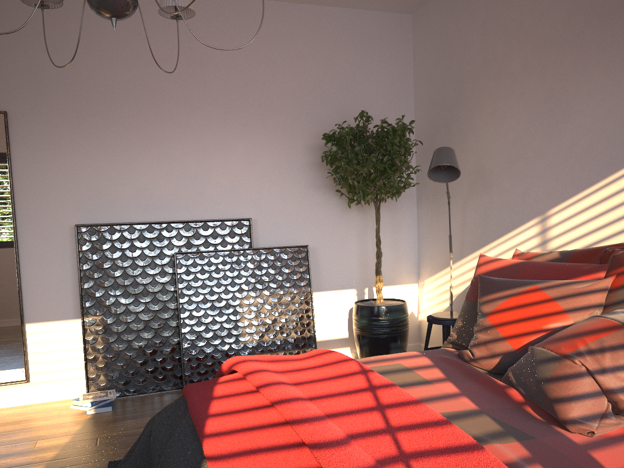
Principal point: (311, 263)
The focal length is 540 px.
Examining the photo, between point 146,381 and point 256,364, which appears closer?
point 256,364

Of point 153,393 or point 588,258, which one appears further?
point 153,393

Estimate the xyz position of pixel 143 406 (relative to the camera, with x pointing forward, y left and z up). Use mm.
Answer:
(3629, 1133, -962)

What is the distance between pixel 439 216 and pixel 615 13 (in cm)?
194

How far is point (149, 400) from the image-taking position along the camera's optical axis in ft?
12.3

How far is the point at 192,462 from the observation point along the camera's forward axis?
1799mm

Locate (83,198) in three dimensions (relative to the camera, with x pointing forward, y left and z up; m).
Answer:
(3.82, 1.62, 0.46)

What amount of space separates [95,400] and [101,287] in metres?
0.78

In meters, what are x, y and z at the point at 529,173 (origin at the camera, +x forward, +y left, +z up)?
(3.38, -1.37, 0.57)

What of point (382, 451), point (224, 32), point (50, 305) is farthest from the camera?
point (224, 32)

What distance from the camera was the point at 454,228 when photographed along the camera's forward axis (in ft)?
13.7

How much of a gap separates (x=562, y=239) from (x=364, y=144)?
61.5 inches

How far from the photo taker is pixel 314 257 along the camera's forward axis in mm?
4422

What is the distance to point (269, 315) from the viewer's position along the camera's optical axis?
13.4 ft

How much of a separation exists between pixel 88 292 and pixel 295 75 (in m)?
2.27

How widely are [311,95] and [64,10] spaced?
1845 millimetres

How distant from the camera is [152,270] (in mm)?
3906

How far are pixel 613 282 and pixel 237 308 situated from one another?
250 centimetres

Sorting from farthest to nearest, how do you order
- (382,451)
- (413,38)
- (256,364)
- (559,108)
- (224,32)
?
(413,38)
(224,32)
(559,108)
(256,364)
(382,451)

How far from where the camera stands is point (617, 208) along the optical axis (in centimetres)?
280

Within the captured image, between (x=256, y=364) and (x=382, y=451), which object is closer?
(x=382, y=451)

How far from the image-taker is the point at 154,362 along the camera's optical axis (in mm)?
3915

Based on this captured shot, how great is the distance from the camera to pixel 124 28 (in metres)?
3.84
